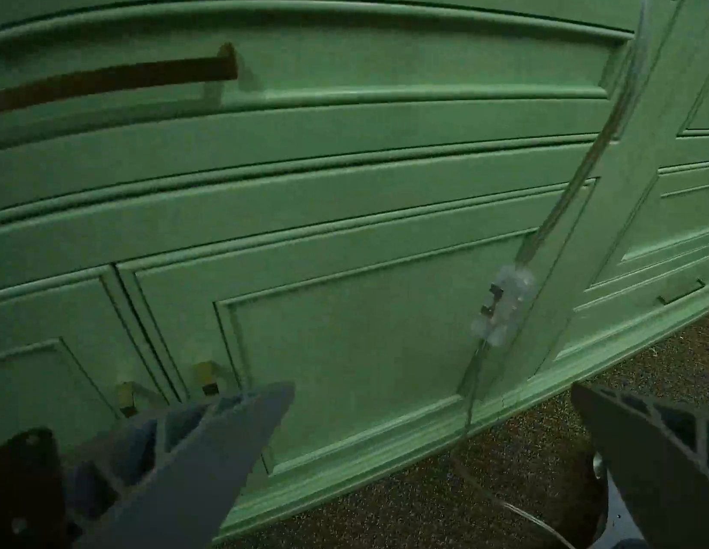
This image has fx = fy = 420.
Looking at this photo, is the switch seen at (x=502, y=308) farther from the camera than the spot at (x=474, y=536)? no
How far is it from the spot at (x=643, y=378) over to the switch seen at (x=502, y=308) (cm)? Approximately 81.8 cm.
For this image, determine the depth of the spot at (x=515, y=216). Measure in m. Around 0.361 m.
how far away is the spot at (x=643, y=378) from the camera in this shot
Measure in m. It's roughly 0.835 m from the lens.
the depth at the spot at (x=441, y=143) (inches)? I'd say 10.9 in.
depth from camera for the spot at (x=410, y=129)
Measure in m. Roughly 0.258 m.
